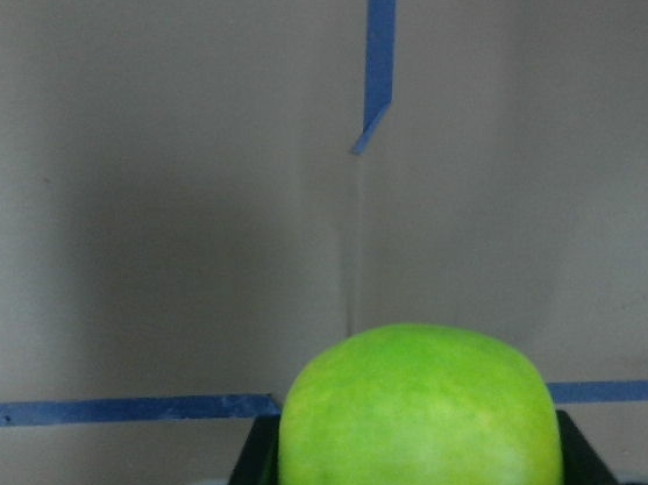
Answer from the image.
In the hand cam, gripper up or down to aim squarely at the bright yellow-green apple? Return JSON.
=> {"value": "up"}
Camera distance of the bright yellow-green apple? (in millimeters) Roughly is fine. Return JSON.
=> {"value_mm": 132}
